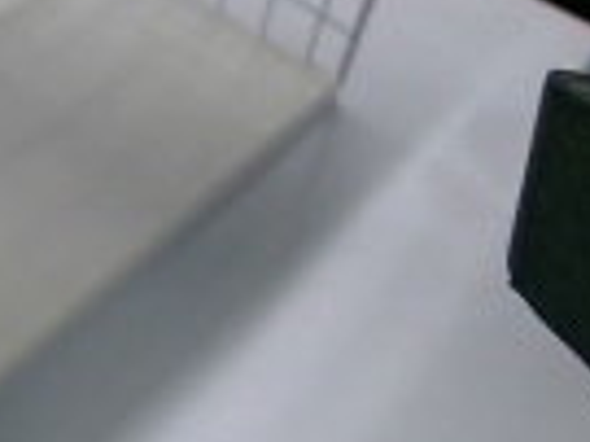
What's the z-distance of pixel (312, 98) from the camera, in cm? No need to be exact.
43
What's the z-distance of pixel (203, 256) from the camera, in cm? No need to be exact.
37
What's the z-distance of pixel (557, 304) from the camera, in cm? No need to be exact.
11
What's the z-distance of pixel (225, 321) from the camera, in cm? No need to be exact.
35
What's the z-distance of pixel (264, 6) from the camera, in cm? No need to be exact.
48
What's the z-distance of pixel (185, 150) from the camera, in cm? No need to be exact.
38
